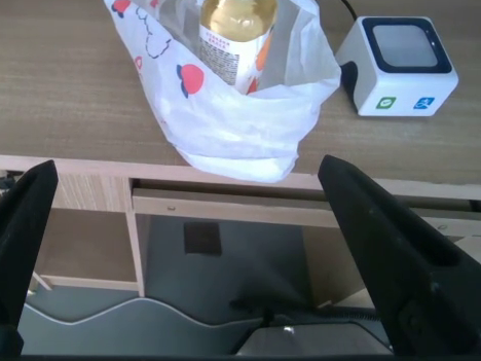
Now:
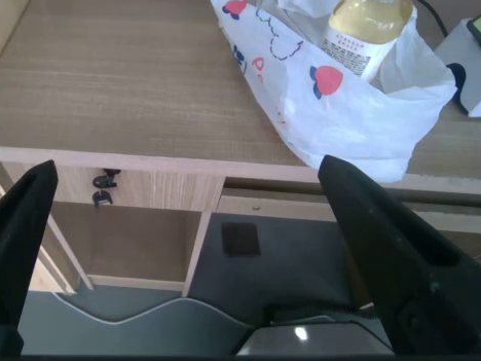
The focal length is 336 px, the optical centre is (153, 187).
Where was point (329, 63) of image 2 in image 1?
[192, 61]
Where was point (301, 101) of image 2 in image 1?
[173, 100]
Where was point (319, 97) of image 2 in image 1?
[186, 96]
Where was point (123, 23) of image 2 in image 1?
[42, 23]
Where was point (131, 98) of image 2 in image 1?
[32, 98]
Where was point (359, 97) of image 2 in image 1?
[219, 96]
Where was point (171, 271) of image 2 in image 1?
[124, 271]
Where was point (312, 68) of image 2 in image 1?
[178, 66]
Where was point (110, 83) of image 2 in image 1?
[15, 84]
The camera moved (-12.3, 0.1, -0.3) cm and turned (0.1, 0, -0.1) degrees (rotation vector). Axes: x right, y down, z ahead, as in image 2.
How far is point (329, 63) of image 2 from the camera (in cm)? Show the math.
Same point in image 1: (192, 61)
Lens distortion: small
Corrected for the turn = (192, 61) rotated by (-0.1, 0, 0.1) degrees = (192, 62)
Parallax in x = 192 - 329 = -137 px
Pixels from centre = 192 - 153 = 39 px
Depth = (focal length * move right - pixels from centre * move ahead) / parallax = (336 * (-12.3) - 39 * (-0.3)) / (-137) = (-4132.8 - (-11.7)) / (-137) = -4121.1 / (-137) = 30.1 cm
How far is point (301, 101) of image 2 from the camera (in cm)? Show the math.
Same point in image 1: (173, 100)
Lens distortion: small
Corrected for the turn = (173, 100) rotated by (-0.1, 0, 0.1) degrees = (173, 101)
Parallax in x = 173 - 301 = -128 px
Pixels from centre = 173 - 153 = 20 px
Depth = (focal length * move right - pixels from centre * move ahead) / parallax = (336 * (-12.3) - 20 * (-0.3)) / (-128) = (-4132.8 - (-6)) / (-128) = -4126.8 / (-128) = 32.2 cm
